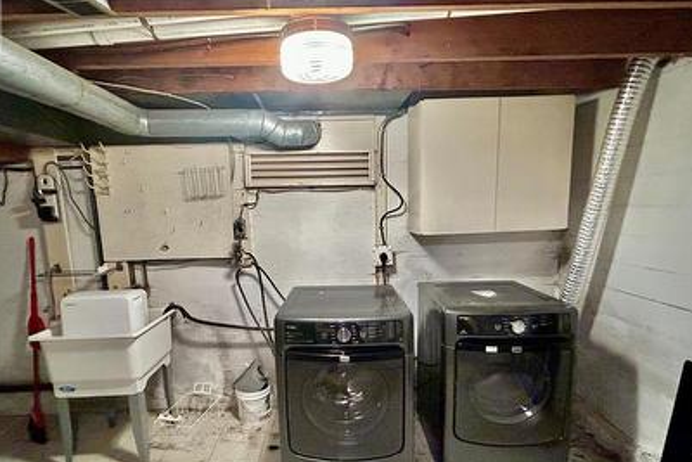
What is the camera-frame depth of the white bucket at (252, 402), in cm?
250.0
